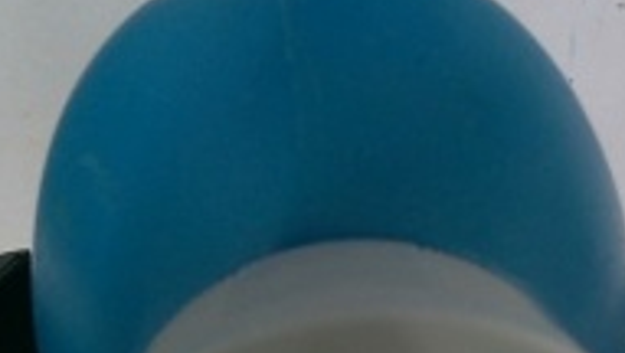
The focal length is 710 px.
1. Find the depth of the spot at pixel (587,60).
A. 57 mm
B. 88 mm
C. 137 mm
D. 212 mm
D
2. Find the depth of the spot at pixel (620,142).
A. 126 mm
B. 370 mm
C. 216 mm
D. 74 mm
C
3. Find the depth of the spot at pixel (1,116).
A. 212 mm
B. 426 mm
A
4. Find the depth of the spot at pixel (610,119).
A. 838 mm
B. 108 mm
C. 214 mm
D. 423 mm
C
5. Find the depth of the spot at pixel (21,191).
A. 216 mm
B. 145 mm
A
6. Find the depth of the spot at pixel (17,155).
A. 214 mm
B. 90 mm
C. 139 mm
A
